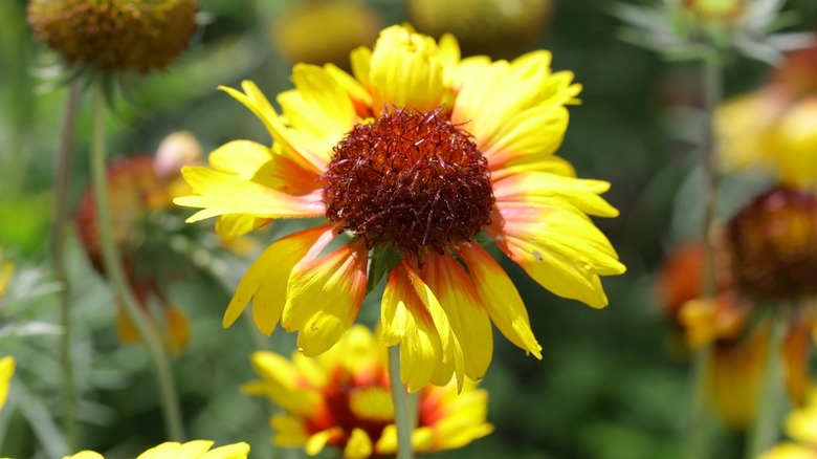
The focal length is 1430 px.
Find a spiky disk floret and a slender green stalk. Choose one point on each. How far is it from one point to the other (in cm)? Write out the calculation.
Spiky disk floret: pixel (410, 182), depth: about 22.9 cm
Slender green stalk: pixel (61, 261), depth: about 27.5 cm
Gap in the image plane: about 6.9 cm
Depth gap = 27.5 - 22.9 = 4.6 cm
Total distance = sqrt(gap in the image plane^2 + depth gap^2) = sqrt(6.9^2 + 4.6^2) = 8.3 cm
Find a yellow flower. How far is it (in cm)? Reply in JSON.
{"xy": [411, 202], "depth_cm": 22.8}
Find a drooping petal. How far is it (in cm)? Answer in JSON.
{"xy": [242, 197], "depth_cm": 22.6}
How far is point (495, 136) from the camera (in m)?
0.242
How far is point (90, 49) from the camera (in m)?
0.265
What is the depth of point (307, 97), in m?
0.245
